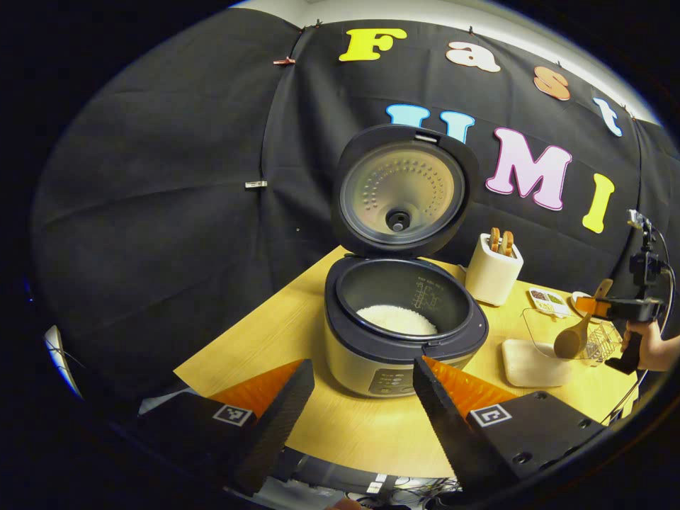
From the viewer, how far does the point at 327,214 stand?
889 millimetres

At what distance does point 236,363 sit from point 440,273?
0.403m

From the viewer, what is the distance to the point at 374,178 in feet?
1.061

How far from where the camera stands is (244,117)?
66.7 centimetres

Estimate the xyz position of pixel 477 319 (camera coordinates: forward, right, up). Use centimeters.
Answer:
(25.7, 18.7, -10.2)

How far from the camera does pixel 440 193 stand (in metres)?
0.334

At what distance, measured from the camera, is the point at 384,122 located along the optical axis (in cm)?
69.9

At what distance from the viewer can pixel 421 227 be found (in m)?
0.380

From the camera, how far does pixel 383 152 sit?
0.930 feet

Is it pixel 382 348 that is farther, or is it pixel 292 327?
pixel 292 327

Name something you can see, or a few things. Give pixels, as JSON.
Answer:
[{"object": "wooden spoon", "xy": [572, 340]}, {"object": "clear rice container", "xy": [533, 361]}, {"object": "rice cooker", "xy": [399, 333]}]

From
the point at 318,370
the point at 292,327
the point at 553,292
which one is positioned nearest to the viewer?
the point at 318,370

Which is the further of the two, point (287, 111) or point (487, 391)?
point (287, 111)

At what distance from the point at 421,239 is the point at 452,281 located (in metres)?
0.106

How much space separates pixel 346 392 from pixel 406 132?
0.439 meters

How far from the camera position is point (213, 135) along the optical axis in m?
0.594

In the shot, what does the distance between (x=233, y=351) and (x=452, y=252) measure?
0.778m

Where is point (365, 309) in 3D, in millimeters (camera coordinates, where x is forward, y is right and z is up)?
(400, 45, -114)
